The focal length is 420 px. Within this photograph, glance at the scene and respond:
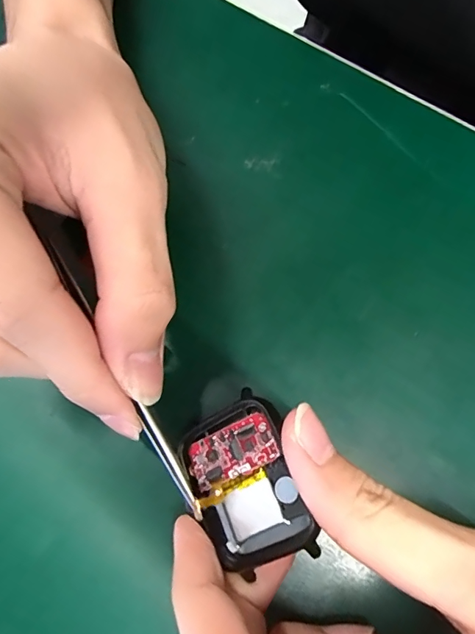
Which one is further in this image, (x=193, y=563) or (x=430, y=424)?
(x=430, y=424)

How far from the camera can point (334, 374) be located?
0.157 metres

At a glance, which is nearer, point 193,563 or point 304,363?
point 193,563

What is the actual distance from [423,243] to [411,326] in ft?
0.117

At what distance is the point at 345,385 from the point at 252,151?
0.112m

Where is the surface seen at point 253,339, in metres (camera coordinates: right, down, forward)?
(0.006, 0.009, 0.163)

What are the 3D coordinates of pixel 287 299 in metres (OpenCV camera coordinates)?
(0.020, -0.007, 0.166)

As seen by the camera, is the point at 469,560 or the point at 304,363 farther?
the point at 304,363

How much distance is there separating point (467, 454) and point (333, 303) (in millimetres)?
70

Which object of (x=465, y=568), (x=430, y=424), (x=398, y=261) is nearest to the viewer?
(x=465, y=568)

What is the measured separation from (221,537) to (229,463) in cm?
2.3

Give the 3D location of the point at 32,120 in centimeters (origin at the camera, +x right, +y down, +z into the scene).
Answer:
(-5.6, -5.4, 11.6)

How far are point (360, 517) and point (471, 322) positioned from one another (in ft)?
0.306

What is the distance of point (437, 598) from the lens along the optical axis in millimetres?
94

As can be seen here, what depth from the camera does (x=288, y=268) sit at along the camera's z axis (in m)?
0.170

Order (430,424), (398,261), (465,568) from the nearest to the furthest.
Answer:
(465,568) < (430,424) < (398,261)

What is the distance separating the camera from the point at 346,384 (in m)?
0.155

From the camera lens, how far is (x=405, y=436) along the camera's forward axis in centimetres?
14.8

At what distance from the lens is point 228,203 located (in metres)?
0.181

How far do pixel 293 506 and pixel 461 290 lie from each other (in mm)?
106

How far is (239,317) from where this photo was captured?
0.165 meters

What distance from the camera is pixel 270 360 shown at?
160mm

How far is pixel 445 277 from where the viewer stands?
6.52 inches
